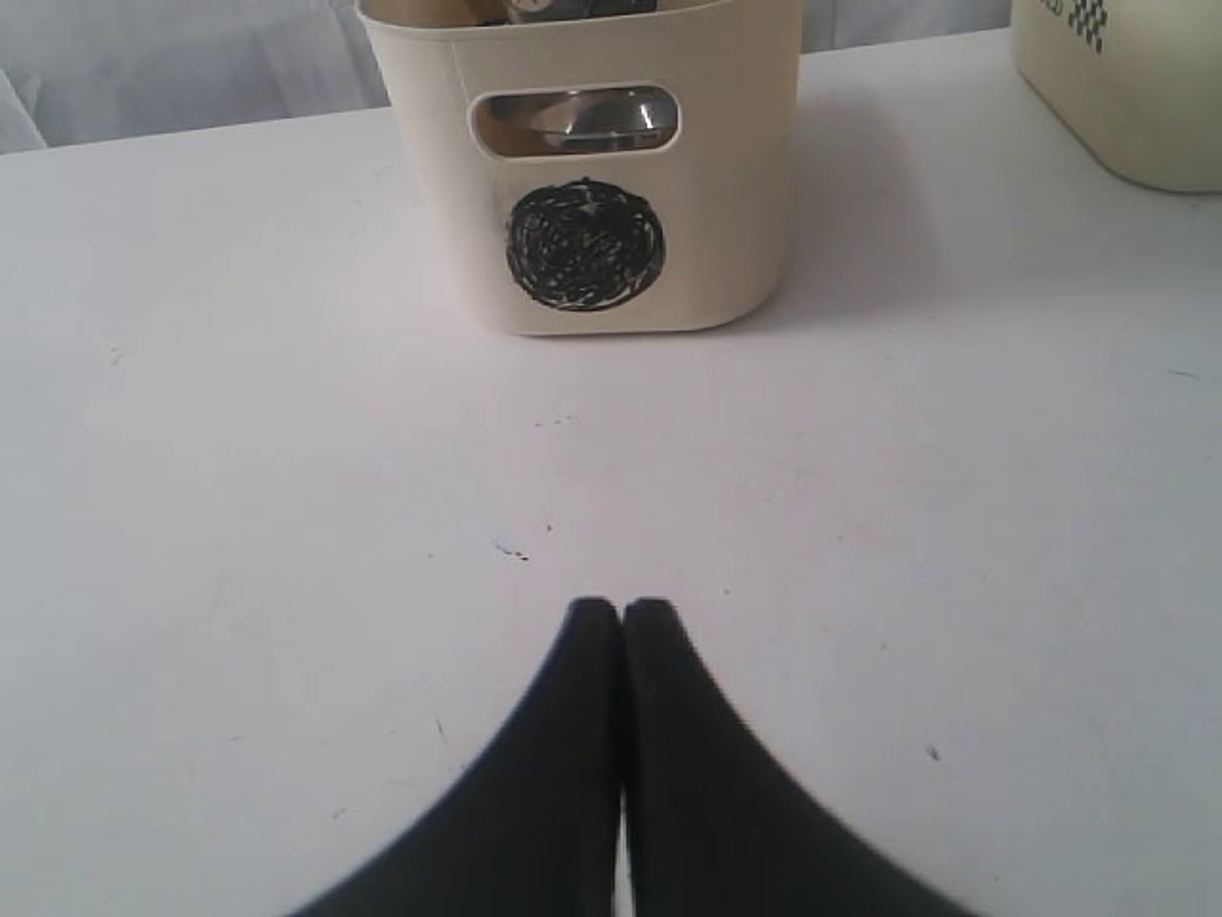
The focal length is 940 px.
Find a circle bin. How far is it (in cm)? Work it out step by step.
Location: (652, 228)
Endpoints: (417, 167), (789, 167)
Span in pixels = 789 - 417 = 372 px
Actual span ≈ 15.4 cm
Distance from the camera = focal length · actual span / span in pixels = 940 · 15.4 / 372 = 38.9 cm
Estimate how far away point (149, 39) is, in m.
0.724
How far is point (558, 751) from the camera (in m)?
0.081
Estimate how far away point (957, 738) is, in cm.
25.9
